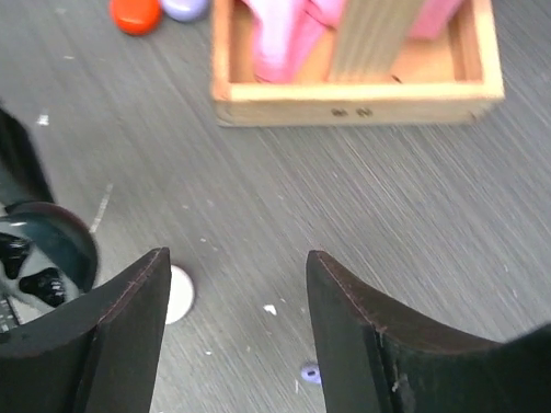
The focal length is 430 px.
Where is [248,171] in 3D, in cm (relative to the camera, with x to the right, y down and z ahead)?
(-2.5, -3.2, 38.9)

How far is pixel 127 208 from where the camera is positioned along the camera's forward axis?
379 mm

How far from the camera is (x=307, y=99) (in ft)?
1.14

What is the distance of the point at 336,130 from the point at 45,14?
0.32 m

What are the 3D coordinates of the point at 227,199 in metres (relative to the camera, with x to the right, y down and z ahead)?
(-0.043, -0.006, 0.383)

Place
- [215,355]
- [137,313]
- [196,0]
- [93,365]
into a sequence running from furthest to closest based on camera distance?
[196,0], [215,355], [137,313], [93,365]

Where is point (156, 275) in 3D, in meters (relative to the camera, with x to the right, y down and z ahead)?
(-0.035, 0.020, 0.123)

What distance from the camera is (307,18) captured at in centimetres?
40.8

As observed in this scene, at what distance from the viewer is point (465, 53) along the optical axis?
38.6cm

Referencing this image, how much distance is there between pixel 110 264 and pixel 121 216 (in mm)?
44

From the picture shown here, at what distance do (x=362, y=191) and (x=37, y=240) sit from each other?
11.28 inches

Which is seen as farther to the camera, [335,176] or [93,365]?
[335,176]

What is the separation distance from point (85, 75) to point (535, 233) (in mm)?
436

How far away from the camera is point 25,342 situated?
0.07m

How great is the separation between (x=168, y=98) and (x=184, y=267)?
162 mm

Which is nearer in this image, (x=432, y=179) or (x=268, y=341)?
(x=268, y=341)

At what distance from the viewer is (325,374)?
11.6cm

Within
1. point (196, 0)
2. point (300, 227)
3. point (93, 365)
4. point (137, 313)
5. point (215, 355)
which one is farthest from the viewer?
point (196, 0)

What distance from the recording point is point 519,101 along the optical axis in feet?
1.34

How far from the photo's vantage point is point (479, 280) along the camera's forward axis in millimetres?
373

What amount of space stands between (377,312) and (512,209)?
1.149 ft

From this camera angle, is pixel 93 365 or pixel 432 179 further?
pixel 432 179

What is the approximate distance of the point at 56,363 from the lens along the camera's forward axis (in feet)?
0.20
